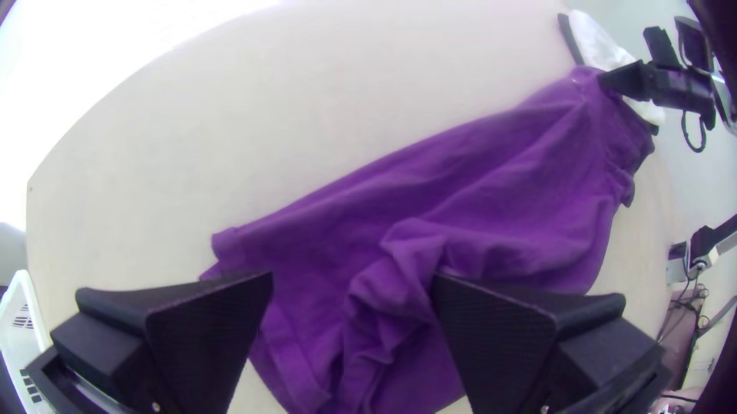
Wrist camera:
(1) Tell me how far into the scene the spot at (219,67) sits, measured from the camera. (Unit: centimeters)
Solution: roughly 20 cm
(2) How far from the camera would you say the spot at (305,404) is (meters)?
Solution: roughly 0.13 m
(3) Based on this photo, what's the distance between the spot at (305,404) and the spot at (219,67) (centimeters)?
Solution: roughly 28 cm
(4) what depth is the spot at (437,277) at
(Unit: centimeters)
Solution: roughly 10 cm
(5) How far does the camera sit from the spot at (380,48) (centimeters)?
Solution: roughly 22 cm
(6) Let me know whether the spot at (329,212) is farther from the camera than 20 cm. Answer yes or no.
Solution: no
